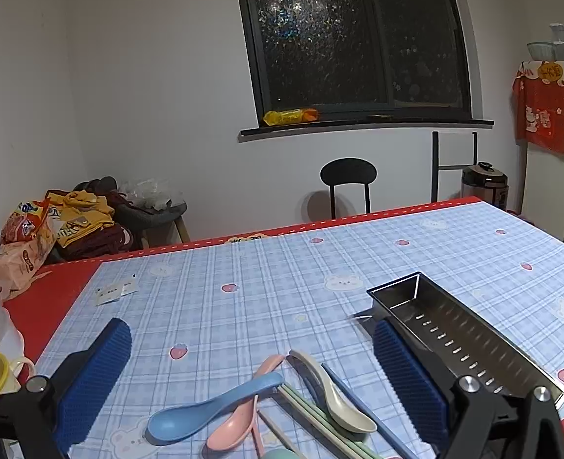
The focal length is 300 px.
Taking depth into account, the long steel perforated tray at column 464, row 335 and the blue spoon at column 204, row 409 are 317 millimetres apart.
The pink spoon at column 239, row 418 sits 251 millimetres from the camera.
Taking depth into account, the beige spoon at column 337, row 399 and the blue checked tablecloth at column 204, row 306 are 266 millimetres apart.
